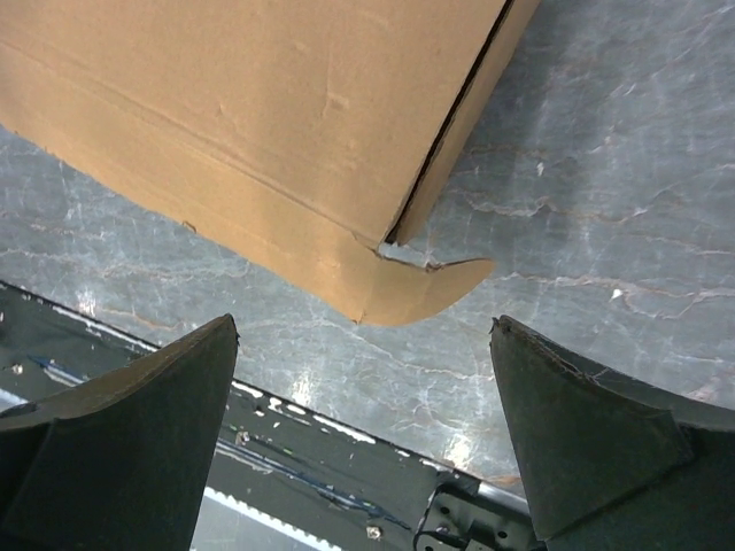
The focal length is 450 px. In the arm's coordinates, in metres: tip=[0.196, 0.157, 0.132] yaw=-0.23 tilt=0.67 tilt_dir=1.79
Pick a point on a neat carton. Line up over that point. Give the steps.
Neat carton: at (296, 129)
Spot straight below the gripper: (394, 289)
Error right in the image ≈ -0.038 m
Error up in the image ≈ 0.064 m
Image right, in the arm's axes = (cos(yaw), sin(yaw)) = (cos(-0.23), sin(-0.23)) = (0.974, -0.228)
Image up, in the arm's axes = (-sin(yaw), cos(yaw)) = (0.228, 0.974)
Move = error right × image right + error up × image up = -0.038 × (0.974, -0.228) + 0.064 × (0.228, 0.974) = (-0.022, 0.071) m
New position = tip + move = (0.196, 0.157) + (-0.022, 0.071) = (0.174, 0.228) m
Distance to move = √((-0.022)² + 0.071²) = 0.074 m
Lined up to begin with (within 0.02 m)? 0.074 ≥ 0.02, so no
